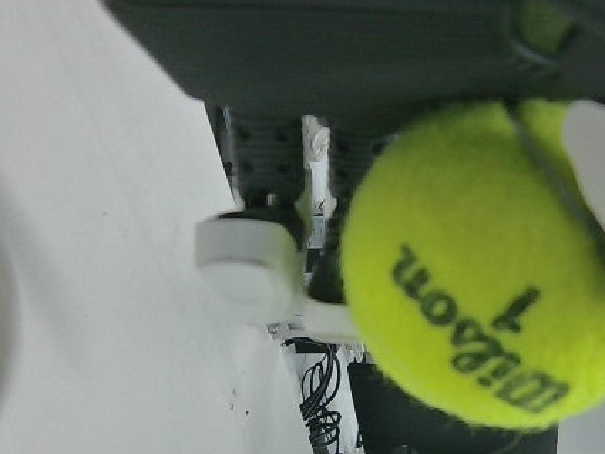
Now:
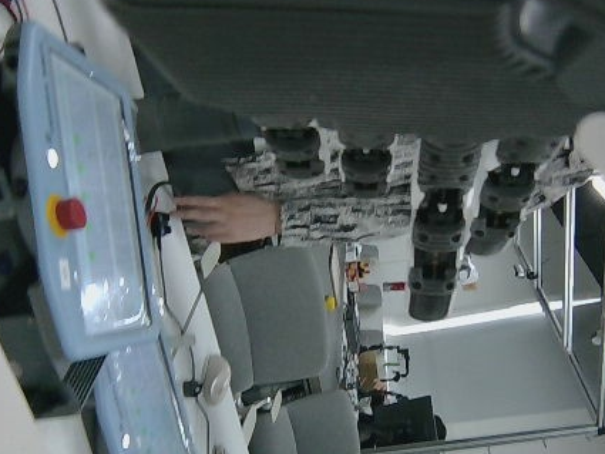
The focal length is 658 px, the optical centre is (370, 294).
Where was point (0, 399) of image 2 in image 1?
hidden
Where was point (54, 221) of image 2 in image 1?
out of view
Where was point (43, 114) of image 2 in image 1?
out of view
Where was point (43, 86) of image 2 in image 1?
out of view
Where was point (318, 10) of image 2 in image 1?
on the gripper
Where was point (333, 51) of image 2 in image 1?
on the gripper
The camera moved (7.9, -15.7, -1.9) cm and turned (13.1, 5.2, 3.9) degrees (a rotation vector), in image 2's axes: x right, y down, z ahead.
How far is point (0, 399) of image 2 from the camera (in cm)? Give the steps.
Match in image 1: hidden, so can't triangulate
Depth by eye ~ 49.6 cm
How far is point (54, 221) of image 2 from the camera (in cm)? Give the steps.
Match in image 1: out of view, so can't triangulate
Depth by eye ~ 56.8 cm
